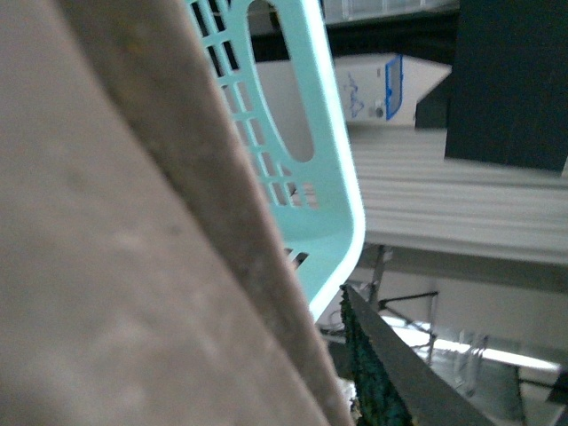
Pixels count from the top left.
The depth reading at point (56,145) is seven centimetres.
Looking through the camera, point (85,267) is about six centimetres away.
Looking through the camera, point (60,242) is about six centimetres away.
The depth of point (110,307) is seven centimetres.
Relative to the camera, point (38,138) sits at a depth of six centimetres.
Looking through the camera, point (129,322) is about seven centimetres away.
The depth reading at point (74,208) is seven centimetres.
